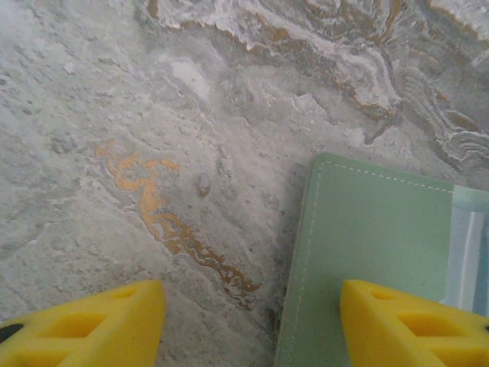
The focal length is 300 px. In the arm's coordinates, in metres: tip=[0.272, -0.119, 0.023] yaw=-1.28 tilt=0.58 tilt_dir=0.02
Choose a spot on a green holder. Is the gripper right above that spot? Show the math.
Green holder: at (367, 245)
Where the gripper would land: (247, 289)
Offset right in the picture ~ 0.038 m
Offset up in the picture ~ 0.015 m
Picture right, in the arm's axes = (cos(yaw), sin(yaw)) = (cos(-1.28), sin(-1.28)) = (0.287, -0.958)
Picture up, in the arm's axes = (-sin(yaw), cos(yaw)) = (0.958, 0.287)
Move = offset right * picture right + offset up * picture up = 0.038 * (0.287, -0.958) + 0.015 * (0.958, 0.287) = (0.025, -0.032) m
New position = tip + move = (0.272, -0.119) + (0.025, -0.032) = (0.297, -0.151) m
Distance to move = sqrt(0.025**2 + (-0.032)**2) = 0.041 m
Lined up (within 0.02 m)? 0.041 >= 0.02, so no
